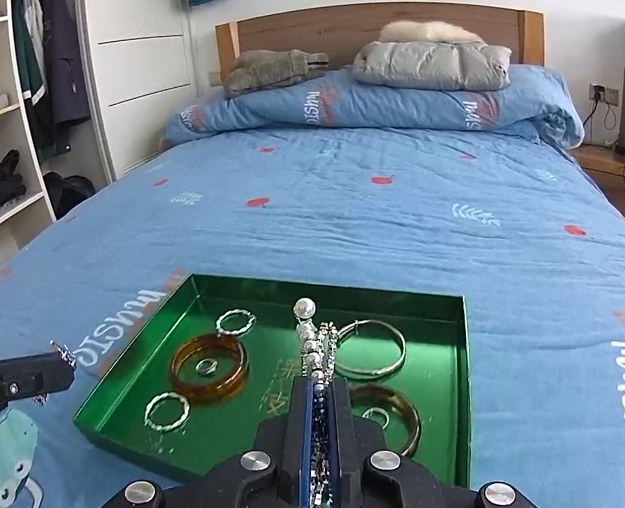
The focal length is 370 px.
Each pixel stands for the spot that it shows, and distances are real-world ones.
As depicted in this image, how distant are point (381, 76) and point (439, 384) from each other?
43.75 inches

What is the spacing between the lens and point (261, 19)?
62.19 inches

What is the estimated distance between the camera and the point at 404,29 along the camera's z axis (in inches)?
46.63

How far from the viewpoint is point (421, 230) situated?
1.778ft

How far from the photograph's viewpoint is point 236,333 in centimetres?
36.1

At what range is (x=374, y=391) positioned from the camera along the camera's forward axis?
0.906ft

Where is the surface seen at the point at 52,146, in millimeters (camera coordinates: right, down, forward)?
(-1084, -476, 1233)

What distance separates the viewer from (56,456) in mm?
242

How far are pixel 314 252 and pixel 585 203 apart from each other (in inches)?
23.36

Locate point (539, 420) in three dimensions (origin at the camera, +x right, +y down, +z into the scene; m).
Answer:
(0.182, 0.129, 0.234)

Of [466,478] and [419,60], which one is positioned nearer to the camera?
[466,478]

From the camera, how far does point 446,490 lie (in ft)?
0.21

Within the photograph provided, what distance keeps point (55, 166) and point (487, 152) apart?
1768mm

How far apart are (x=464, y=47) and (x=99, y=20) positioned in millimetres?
1465

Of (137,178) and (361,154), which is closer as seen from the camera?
(361,154)

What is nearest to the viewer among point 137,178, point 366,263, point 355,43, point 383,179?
point 366,263

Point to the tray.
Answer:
(327,285)

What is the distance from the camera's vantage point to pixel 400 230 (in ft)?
1.78

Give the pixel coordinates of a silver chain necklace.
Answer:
[311,347]
